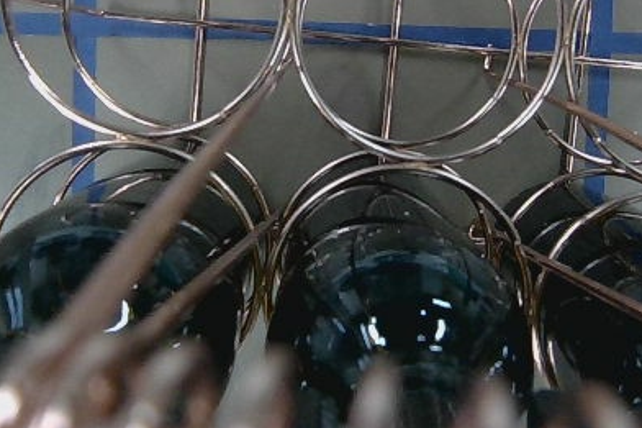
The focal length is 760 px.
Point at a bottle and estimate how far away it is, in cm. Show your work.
Position in the image: (384, 277)
Endpoints: (275, 302), (528, 339)
Size in the image = sqrt((528 - 275)**2 + (339 - 302)**2) = 256 px
Actual size ~ 6.8 cm
Depth = focal length * actual size / size in the image = 760 * 6.8 / 256 = 20.2 cm
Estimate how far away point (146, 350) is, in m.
0.172
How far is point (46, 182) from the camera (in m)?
0.343
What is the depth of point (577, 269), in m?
0.238
